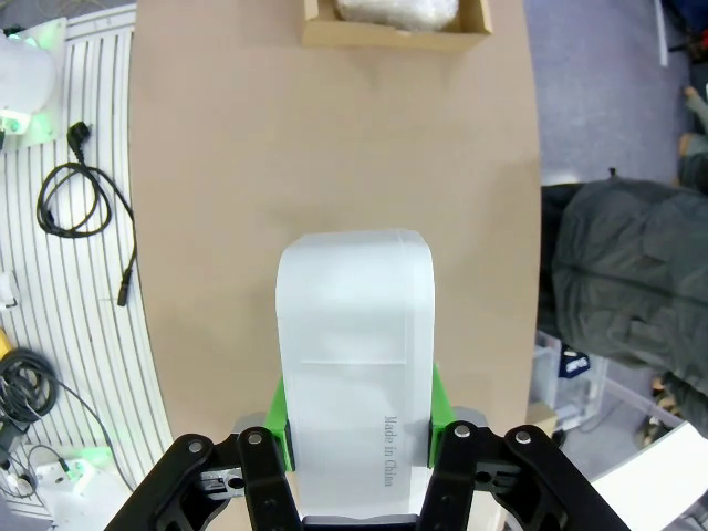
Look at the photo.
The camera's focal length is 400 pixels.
For the unwrapped clock at (354, 354) and pixel (349, 156), whose distance to the camera is larger?

pixel (349, 156)

Is pixel (492, 501) less than 40 centimeters out from the lens?

Nope

Tell me how far into the scene pixel (41, 320) sits, measured from the camera. Answer in centimetres. Leave out the unit.

58.5

